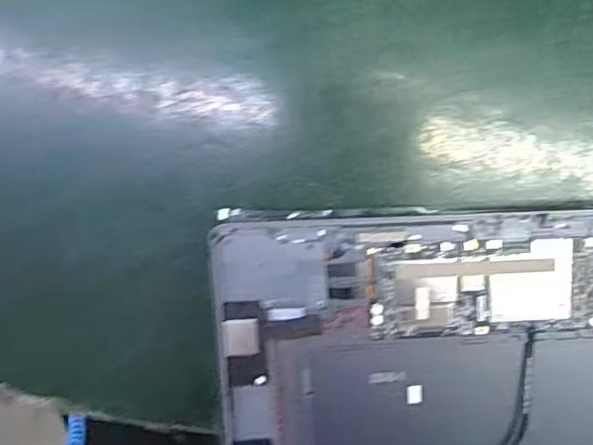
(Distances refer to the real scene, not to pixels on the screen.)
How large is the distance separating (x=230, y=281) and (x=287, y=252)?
2.9 centimetres

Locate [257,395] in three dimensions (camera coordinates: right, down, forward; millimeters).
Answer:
(-17, 82, 284)

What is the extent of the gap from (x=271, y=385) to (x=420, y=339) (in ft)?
0.241

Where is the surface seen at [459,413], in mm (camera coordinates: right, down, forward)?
(80, 94, 281)

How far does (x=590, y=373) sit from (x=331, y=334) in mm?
129

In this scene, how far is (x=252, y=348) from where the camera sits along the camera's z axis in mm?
281

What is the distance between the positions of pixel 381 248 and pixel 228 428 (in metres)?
0.110

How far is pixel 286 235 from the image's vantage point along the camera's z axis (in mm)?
272

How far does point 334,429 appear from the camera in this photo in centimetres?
28.6

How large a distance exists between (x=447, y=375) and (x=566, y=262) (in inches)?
3.10

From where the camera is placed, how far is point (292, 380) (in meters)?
0.283

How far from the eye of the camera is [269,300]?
0.278 metres

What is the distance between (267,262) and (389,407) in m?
0.092

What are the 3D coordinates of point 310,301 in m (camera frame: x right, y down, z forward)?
(0.008, 0.037, 0.277)

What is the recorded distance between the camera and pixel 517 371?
274 millimetres

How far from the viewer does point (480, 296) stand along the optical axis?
271 millimetres

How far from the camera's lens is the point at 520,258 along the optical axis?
267 millimetres

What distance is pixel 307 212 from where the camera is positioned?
0.919 ft
